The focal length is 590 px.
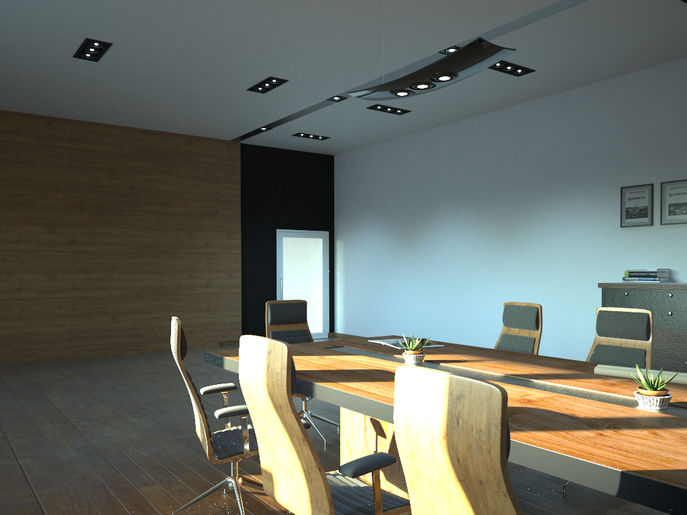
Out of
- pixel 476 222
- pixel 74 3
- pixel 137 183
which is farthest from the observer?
pixel 137 183

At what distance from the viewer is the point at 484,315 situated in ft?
29.3

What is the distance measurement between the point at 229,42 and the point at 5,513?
4.71 metres

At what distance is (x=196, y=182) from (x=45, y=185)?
2.38 m

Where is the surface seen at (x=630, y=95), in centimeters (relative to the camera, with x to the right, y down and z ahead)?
(340, -225, 705)

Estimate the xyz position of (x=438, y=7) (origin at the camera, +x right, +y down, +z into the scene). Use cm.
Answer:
(84, -247, 528)

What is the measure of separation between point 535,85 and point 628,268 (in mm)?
2560

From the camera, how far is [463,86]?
7577 mm

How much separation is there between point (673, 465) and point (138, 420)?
4.75m

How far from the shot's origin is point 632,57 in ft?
21.4

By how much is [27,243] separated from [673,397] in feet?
28.8

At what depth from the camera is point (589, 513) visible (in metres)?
3.36

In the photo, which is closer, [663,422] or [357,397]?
[663,422]

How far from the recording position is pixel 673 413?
2.44 meters

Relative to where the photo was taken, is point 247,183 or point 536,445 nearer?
point 536,445

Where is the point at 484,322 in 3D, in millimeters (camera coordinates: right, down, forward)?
(2116, 561, 8947)

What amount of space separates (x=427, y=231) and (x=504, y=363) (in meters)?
6.36

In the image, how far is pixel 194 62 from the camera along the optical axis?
263 inches

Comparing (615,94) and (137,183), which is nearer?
(615,94)

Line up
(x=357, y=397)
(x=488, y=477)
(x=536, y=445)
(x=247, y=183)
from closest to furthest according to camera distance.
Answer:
(x=488, y=477) < (x=536, y=445) < (x=357, y=397) < (x=247, y=183)

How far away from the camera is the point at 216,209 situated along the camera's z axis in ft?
34.6

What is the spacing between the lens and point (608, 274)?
24.0 feet

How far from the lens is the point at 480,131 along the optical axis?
352 inches
